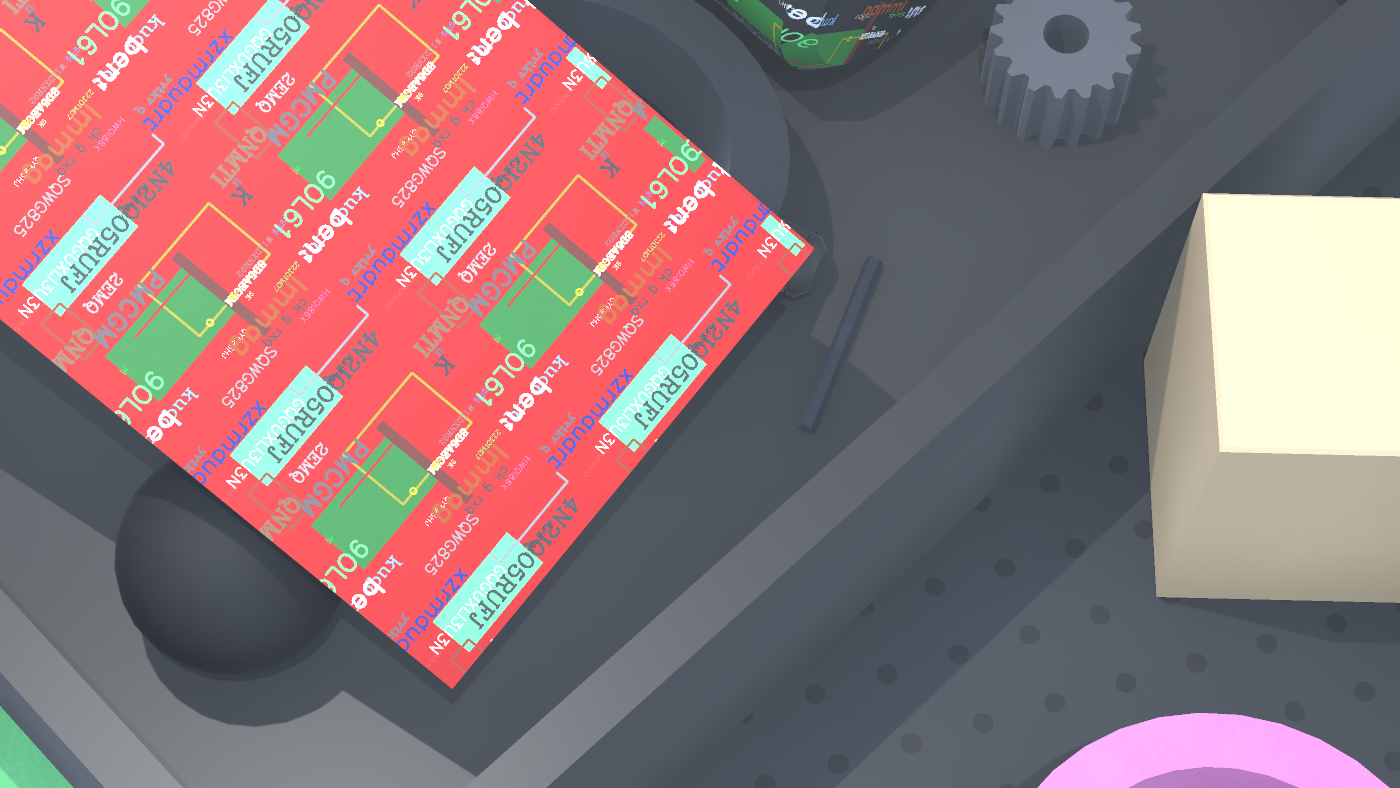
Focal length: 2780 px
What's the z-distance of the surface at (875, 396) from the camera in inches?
Roughly 26.4 inches.
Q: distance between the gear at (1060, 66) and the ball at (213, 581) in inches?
Looks like 9.6 inches.
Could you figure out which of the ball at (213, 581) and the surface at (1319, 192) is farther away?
The surface at (1319, 192) is more distant.
